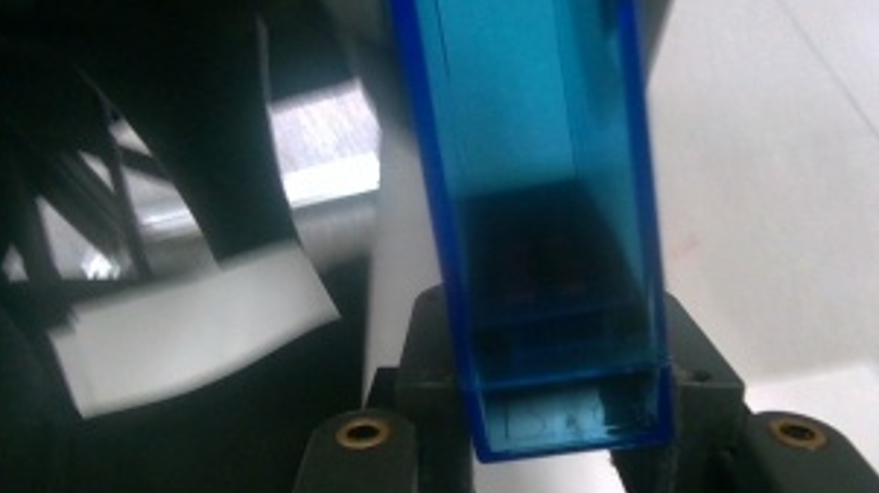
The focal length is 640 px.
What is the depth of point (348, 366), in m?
0.244
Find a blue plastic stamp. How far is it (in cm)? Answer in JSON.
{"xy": [518, 30], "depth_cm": 6.6}
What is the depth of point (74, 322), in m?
0.286
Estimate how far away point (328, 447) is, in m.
0.069
